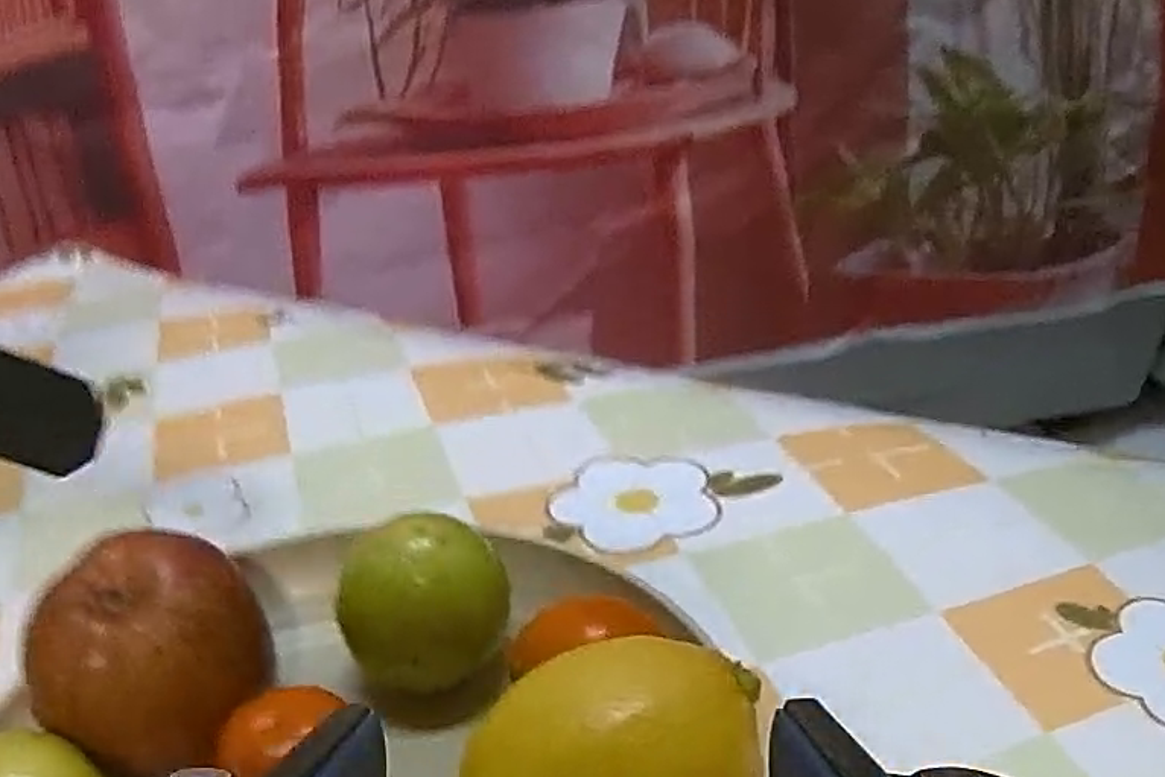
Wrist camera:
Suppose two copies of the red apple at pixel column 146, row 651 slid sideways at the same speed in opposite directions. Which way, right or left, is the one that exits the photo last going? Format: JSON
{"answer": "right"}

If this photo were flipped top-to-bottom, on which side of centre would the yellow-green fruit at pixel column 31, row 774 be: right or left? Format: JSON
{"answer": "left"}

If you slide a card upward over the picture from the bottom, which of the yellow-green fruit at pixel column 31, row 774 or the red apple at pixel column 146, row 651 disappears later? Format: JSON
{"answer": "the red apple"}

